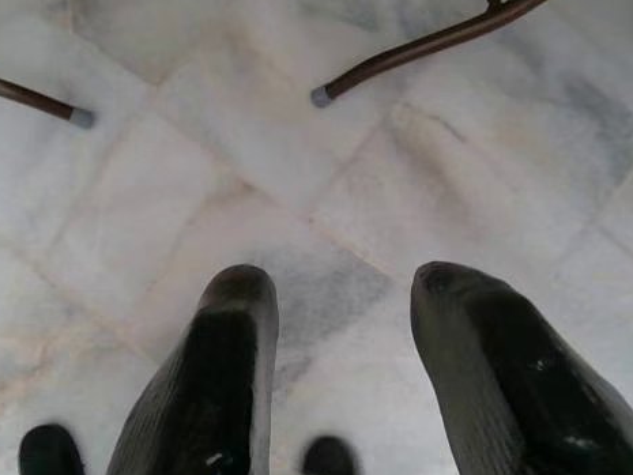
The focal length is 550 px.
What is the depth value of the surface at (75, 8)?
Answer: ~0.821 metres.
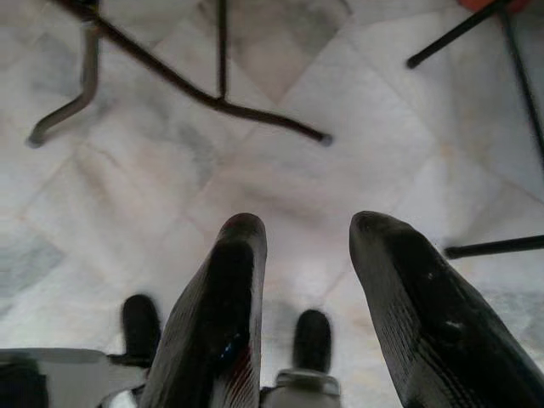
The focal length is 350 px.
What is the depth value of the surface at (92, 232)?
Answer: ~0.698 metres.
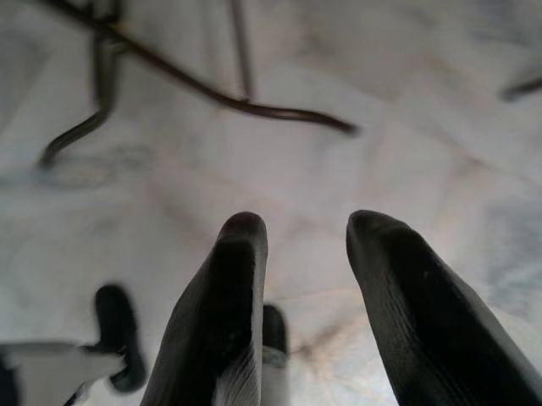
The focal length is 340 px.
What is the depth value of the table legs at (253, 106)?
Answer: ~0.581 metres.
